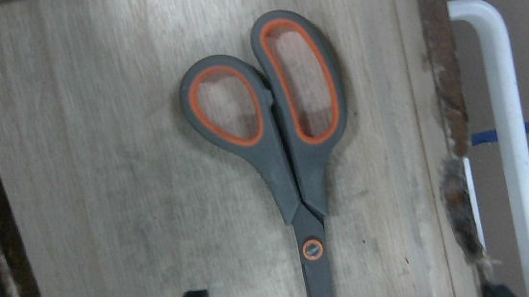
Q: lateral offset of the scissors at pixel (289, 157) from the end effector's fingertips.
23 mm left
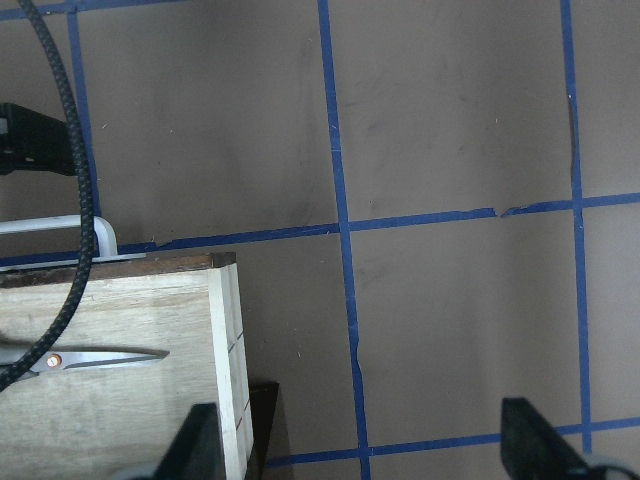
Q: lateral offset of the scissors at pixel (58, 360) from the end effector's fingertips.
210 mm left
